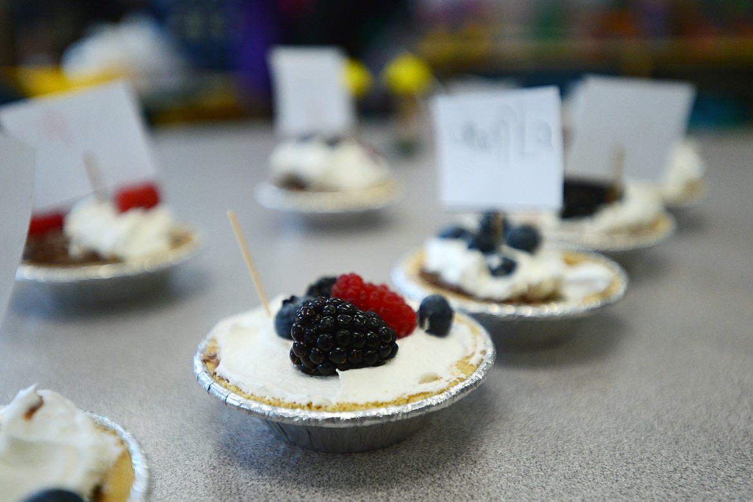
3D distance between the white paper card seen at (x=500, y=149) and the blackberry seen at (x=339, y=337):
4.7 in
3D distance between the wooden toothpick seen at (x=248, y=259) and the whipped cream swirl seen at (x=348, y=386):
2.4 in
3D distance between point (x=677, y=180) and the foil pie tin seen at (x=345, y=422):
11.8 in
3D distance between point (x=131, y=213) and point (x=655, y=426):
8.6 in
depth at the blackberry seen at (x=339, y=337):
10.5 in
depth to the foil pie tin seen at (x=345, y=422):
10.1 in
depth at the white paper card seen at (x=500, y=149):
13.9 in
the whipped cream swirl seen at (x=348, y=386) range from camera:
10.5 in
